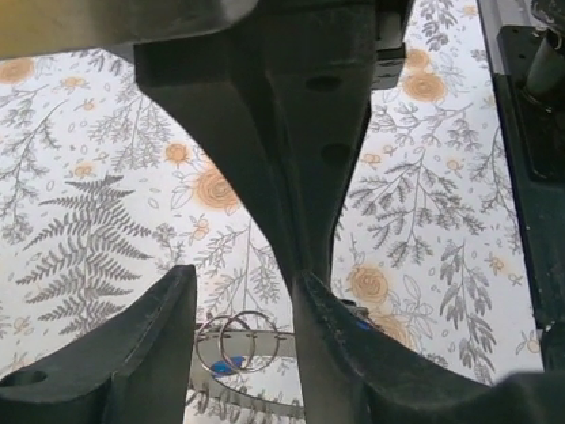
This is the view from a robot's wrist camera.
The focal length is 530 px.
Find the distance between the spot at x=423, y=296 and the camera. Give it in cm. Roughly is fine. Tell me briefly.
The spot at x=423, y=296 is at a depth of 39 cm.

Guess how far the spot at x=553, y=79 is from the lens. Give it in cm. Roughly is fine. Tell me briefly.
The spot at x=553, y=79 has a depth from the camera of 46 cm.

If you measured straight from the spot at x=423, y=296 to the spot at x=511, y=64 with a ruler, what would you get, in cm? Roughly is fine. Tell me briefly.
The Euclidean distance from the spot at x=423, y=296 to the spot at x=511, y=64 measures 27 cm.

